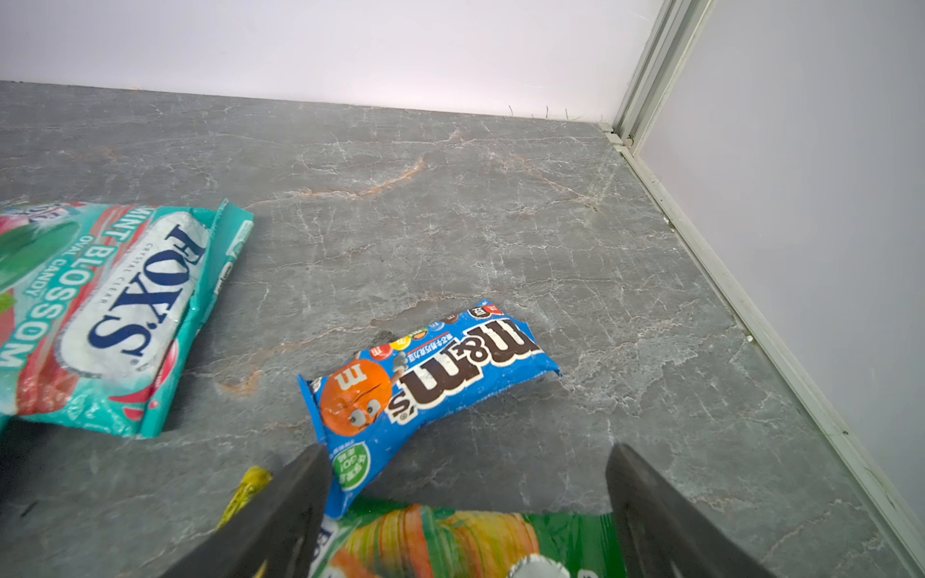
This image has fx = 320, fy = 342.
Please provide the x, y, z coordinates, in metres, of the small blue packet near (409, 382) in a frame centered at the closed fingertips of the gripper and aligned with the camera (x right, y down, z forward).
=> (-0.025, -0.006, 0.054)
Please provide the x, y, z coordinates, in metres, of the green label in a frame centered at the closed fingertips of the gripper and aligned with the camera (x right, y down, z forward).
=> (-0.044, 0.016, 0.030)
